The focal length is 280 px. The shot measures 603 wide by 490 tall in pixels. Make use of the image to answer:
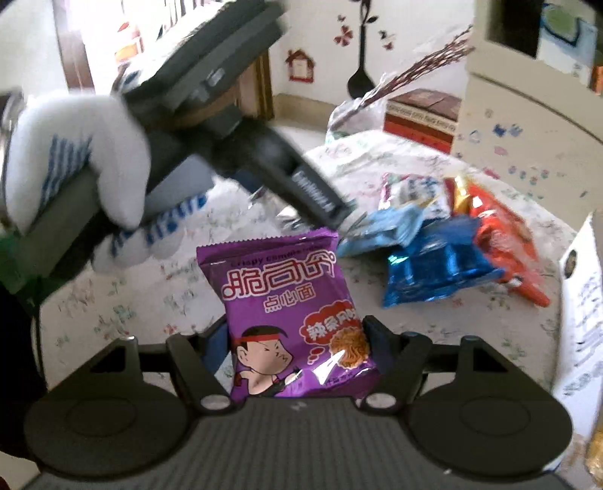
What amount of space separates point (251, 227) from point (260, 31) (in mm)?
191

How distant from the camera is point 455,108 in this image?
0.536 m

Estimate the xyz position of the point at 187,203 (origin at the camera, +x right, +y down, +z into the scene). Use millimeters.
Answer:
(-64, -29, 153)

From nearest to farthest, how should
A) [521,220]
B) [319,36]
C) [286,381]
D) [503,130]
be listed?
[286,381], [521,220], [503,130], [319,36]

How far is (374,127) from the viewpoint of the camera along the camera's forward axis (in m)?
0.807

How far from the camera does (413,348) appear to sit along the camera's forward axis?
3.20 inches

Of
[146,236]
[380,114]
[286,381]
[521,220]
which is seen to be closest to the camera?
[286,381]

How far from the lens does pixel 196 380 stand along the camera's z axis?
0.064 meters

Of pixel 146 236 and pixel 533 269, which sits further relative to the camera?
pixel 533 269

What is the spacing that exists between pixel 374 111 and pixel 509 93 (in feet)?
1.901

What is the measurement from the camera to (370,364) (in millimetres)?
106

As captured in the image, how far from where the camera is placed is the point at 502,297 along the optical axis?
0.643 ft

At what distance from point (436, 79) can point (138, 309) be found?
0.900m

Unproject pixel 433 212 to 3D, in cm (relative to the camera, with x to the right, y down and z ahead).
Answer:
(13.3, -4.1, 25.2)

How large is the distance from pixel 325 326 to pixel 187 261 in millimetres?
170

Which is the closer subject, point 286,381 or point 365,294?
point 286,381

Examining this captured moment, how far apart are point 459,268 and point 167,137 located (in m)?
0.188

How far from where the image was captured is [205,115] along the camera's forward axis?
0.107 metres

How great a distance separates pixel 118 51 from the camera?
5.962ft

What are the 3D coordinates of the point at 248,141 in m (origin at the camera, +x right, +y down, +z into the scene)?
(-0.022, -0.051, 0.118)

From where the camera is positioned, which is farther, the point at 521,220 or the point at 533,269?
the point at 521,220

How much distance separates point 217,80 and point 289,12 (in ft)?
3.971

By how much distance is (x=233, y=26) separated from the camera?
0.087m
